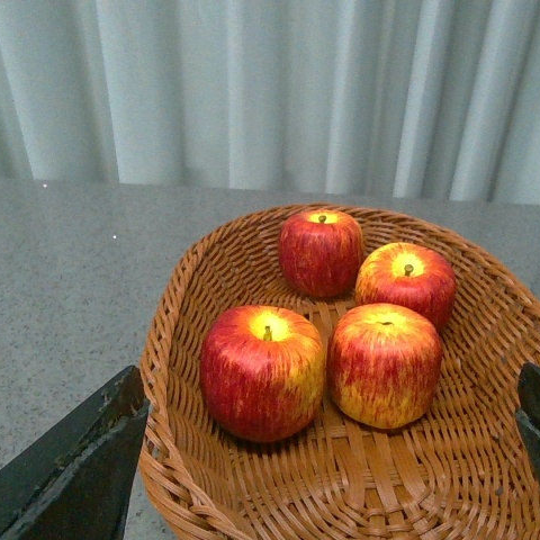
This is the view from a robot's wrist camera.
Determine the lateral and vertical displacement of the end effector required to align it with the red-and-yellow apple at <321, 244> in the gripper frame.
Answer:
2 centimetres to the right, then 8 centimetres down
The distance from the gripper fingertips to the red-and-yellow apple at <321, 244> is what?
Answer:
about 24 centimetres
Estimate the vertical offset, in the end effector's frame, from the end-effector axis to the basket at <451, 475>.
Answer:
14 centimetres down
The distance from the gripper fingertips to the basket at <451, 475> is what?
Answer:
about 18 centimetres
